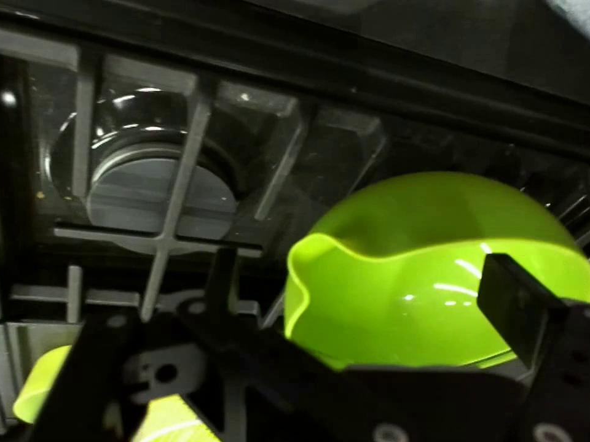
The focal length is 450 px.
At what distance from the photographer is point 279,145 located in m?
0.312

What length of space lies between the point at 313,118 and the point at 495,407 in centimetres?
22.3

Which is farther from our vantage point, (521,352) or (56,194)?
(56,194)

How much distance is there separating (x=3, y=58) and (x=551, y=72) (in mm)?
408

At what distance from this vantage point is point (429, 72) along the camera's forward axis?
343mm

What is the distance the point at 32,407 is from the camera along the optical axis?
0.412 meters

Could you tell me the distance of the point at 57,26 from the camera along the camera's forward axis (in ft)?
0.746

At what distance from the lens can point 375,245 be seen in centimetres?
22.2

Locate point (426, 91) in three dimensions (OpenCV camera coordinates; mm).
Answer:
(92, -91, 320)

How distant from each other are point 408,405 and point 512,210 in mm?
180

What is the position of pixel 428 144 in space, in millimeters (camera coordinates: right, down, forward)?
(90, -52, 310)

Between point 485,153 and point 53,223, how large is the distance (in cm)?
34.7

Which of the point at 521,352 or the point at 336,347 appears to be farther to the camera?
the point at 336,347

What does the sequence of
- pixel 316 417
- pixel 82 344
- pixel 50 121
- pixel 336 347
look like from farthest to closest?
pixel 336 347 > pixel 50 121 > pixel 82 344 > pixel 316 417

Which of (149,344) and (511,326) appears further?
(511,326)

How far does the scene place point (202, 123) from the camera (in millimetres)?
271

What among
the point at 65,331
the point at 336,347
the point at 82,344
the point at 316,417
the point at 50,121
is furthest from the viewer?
the point at 65,331

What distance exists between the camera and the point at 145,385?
111 millimetres

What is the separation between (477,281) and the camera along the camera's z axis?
13.64 inches

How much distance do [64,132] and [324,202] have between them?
0.202m

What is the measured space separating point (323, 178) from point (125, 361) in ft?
0.865

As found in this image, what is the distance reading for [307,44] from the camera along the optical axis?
0.976 ft

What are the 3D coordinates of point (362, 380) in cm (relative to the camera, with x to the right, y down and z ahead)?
(1.3, 3.1, 8.9)
